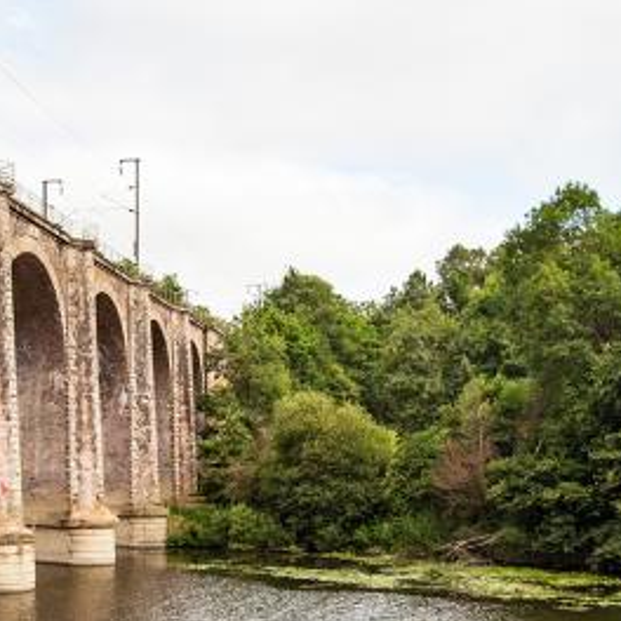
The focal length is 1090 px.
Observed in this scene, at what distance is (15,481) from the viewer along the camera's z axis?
3063 cm

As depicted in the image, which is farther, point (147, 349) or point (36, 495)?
point (147, 349)

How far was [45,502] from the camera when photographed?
3776 cm

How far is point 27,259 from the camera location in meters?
35.9

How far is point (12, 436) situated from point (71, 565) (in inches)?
330

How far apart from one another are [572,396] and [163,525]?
61.8 ft

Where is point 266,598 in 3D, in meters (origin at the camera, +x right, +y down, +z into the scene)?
(-1.23, 8.20, 30.13)

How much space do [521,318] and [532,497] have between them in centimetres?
1323

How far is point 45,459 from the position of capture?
37960mm

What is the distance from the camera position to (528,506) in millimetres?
36975

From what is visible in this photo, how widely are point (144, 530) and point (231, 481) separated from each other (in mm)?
5352

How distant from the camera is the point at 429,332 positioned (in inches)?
2347

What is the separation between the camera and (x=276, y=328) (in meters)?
65.5

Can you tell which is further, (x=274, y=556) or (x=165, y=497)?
(x=165, y=497)

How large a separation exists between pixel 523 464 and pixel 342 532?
9.46 m

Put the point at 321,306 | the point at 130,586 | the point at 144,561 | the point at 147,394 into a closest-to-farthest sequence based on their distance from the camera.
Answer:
the point at 130,586 < the point at 144,561 < the point at 147,394 < the point at 321,306

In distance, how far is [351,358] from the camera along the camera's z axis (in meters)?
71.5

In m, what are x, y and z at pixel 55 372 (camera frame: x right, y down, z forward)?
(-9.09, 2.23, 38.24)

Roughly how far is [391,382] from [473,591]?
26845mm

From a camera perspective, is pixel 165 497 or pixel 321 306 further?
pixel 321 306

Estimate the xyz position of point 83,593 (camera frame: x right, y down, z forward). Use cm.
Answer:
(-653, 812, 3010)

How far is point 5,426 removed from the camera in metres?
30.2

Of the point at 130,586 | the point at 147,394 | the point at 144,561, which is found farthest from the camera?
the point at 147,394
